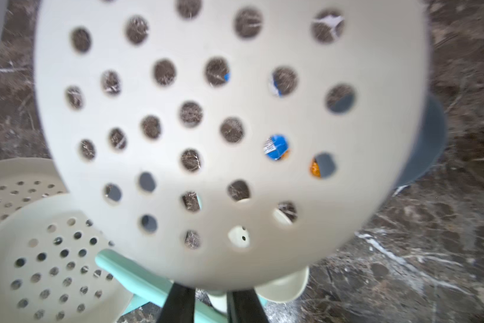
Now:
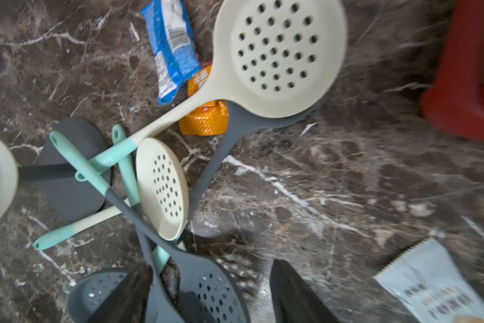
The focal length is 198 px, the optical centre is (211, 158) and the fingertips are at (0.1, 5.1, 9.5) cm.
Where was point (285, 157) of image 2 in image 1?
[378, 215]
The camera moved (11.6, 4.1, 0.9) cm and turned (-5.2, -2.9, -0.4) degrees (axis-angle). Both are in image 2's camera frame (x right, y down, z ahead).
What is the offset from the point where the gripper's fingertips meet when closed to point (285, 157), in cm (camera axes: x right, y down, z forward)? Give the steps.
In image 1: (378, 215)
Lens distortion: small
With the camera's turn undone = (378, 215) rotated by (5.2, 2.9, 0.4) degrees = (391, 199)
Parallax in x = 391 - 285 = 106 px
Pixels from centre = 391 - 211 = 180 px
Depth = (focal length * move right - pixels from centre * move ahead) / parallax = (198 * 11.6 - 180 * 0.9) / 106 = (2296.8 - 162) / 106 = 2134.8 / 106 = 20.1 cm
Right of the camera = (x - centre x) * depth / focal length = (285 - 211) * 20.1 / 198 = 7.5 cm
Down from the camera = (y - centre y) * depth / focal length = (157 - 158) * 20.1 / 198 = -0.1 cm
Offset = (right, down, depth) - fingertips = (7.5, -0.1, 20.1) - (0.1, 5.1, 9.5) = (7.4, -5.2, 10.6) cm
If I closed now, would that point be between the fingertips? no
